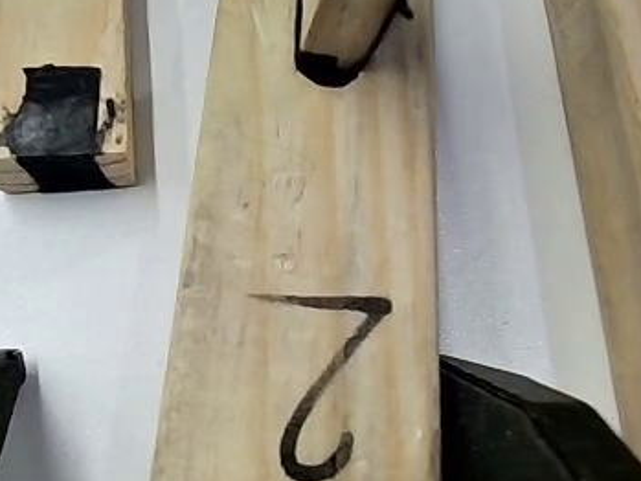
Prompt: please estimate depth for the spot at (478, 478)
Give it in inches. Leave out the unit.
Response: 3.1

Prompt: Please compute the straight-line distance between the spot at (307, 245) and the spot at (520, 155). Give it in inches. Leave out the unit.
Response: 2.5

Prompt: Camera-to-spot at (360, 347) range? Give it in inches. Leave out the unit.
Response: 3.4

